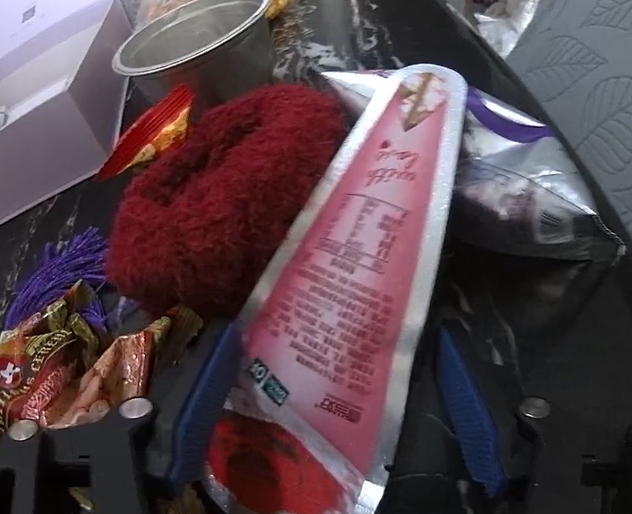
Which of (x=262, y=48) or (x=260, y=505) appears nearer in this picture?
(x=260, y=505)

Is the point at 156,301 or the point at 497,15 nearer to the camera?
the point at 156,301

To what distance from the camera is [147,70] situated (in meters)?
0.170

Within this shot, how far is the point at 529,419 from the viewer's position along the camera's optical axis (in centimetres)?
7.0

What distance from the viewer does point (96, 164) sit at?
0.716 feet

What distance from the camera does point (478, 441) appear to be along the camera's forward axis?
76mm

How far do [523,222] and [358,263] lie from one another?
4.5 cm

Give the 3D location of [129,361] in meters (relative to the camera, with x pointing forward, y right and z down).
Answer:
(0.109, -0.054, 0.031)

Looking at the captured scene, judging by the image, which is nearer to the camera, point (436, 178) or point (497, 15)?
point (436, 178)

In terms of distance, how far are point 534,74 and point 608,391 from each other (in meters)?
0.451

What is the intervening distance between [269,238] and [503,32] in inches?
68.76

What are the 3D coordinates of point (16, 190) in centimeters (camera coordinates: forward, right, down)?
(20.8, -19.2, -3.7)

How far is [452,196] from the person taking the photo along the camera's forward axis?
0.116m

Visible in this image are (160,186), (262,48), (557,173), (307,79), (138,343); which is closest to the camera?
(557,173)

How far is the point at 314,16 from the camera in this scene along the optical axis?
0.289 m

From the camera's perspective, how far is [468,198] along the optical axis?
11.2 centimetres

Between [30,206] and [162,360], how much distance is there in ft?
0.607

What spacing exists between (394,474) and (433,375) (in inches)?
1.32

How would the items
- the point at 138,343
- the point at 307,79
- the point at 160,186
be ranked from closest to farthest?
the point at 138,343, the point at 160,186, the point at 307,79

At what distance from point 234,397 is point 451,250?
0.091 m

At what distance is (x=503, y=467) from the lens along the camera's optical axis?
0.205ft

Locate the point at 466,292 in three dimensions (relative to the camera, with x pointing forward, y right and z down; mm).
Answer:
(135, 51, 13)

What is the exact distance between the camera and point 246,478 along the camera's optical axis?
10.2 cm
